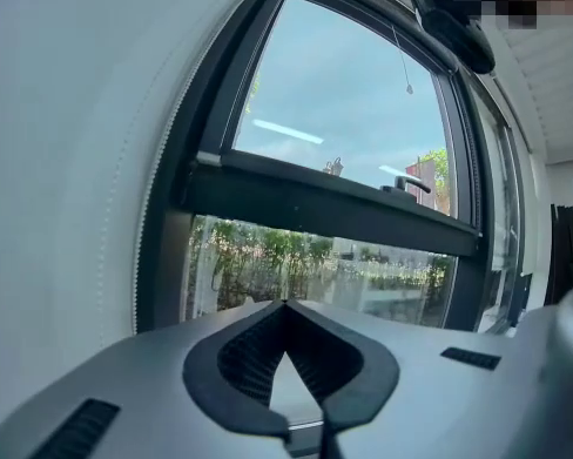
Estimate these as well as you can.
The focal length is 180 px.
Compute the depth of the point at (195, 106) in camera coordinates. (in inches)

7 in

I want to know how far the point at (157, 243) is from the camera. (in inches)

7 in

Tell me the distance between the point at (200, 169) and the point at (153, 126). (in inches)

4 in

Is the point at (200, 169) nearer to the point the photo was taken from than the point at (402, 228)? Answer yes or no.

Yes

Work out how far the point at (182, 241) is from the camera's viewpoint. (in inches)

10 in

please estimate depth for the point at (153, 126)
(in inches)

6 in

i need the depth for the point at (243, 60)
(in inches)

9 in

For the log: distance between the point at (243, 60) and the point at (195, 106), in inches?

6 in

